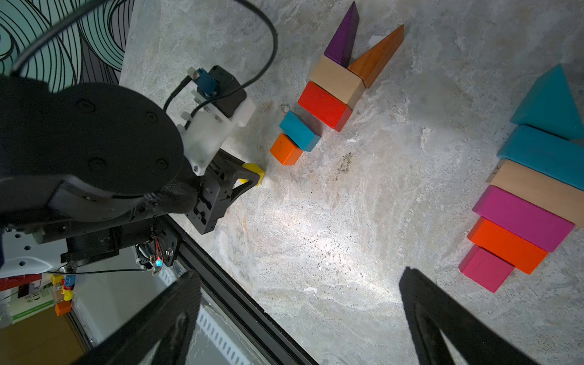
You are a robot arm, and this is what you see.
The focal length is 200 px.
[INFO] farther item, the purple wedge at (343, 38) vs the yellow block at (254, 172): the yellow block
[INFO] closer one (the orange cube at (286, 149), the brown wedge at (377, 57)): the brown wedge
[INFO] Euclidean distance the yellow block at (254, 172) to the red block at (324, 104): 0.129 metres
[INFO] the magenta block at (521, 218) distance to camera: 0.184 metres
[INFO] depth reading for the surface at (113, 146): 0.117 metres
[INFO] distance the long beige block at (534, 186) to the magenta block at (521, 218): 0.028 metres
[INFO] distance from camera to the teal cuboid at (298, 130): 0.264 metres
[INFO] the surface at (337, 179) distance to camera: 0.268 metres
